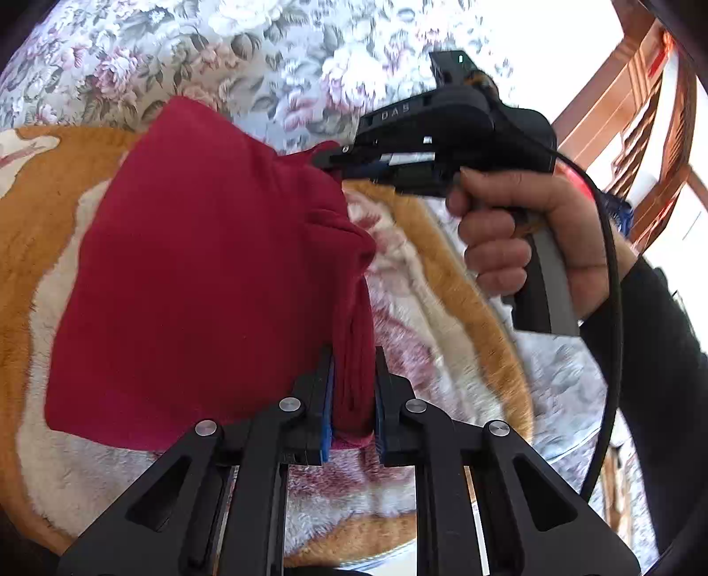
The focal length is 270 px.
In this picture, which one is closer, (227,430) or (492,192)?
(227,430)

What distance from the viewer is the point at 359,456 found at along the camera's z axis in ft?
0.517

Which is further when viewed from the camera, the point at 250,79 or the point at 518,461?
the point at 250,79

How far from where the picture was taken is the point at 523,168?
123mm

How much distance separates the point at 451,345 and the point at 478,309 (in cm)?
6.7

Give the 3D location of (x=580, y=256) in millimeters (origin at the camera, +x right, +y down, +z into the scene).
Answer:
(123, -18, 107)

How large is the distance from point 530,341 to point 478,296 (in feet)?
0.294

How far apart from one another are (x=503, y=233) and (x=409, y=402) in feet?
0.346

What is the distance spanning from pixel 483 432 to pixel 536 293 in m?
0.095

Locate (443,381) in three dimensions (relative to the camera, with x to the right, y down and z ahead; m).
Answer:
(0.088, 0.087, 0.241)

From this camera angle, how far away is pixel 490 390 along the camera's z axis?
9.53 inches

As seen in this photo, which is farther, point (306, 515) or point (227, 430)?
point (306, 515)

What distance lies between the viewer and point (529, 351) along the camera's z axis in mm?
270

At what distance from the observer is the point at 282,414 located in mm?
70

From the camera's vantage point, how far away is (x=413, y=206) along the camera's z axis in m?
0.407

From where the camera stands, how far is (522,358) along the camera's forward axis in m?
0.266

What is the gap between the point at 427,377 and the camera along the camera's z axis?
0.231m
